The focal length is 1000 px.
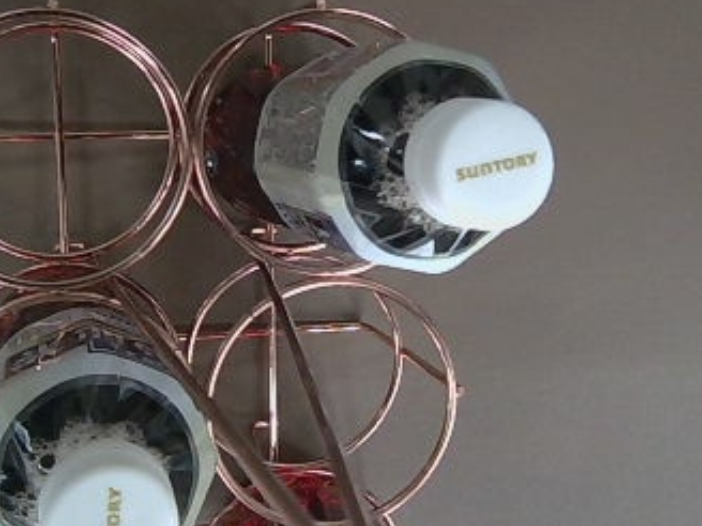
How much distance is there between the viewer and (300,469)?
44.1cm

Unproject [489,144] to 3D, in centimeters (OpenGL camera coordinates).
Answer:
(3.5, 3.0, -25.2)

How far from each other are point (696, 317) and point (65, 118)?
0.30 meters

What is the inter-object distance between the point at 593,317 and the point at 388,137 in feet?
0.74

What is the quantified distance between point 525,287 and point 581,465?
0.09m

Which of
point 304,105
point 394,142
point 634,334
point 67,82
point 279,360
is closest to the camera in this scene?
point 394,142

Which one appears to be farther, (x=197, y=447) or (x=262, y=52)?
(x=262, y=52)

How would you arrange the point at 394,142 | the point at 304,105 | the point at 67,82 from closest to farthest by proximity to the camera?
the point at 394,142 < the point at 304,105 < the point at 67,82

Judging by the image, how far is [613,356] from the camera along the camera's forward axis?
1.564ft

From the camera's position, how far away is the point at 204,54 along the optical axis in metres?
0.42

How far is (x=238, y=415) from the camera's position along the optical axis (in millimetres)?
445

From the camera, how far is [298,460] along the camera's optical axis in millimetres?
454

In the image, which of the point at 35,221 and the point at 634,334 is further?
the point at 634,334

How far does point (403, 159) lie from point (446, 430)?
221mm

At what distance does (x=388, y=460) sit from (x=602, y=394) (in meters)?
0.11

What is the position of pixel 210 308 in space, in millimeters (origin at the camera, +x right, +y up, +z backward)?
(-62, -20, -436)

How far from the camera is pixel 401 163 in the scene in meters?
0.27

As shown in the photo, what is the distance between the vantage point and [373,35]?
43.1 cm

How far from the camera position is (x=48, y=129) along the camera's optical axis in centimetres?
41.0

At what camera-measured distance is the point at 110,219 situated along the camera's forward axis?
421mm

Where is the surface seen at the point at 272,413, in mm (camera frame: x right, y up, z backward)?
(-35, -67, -443)

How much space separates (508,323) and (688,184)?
10.6 cm
